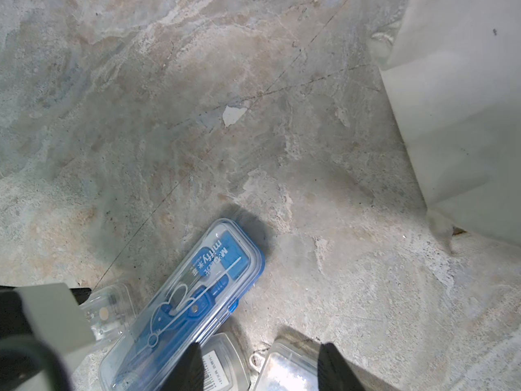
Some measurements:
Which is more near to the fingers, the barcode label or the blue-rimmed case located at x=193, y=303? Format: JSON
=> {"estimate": "blue-rimmed case"}
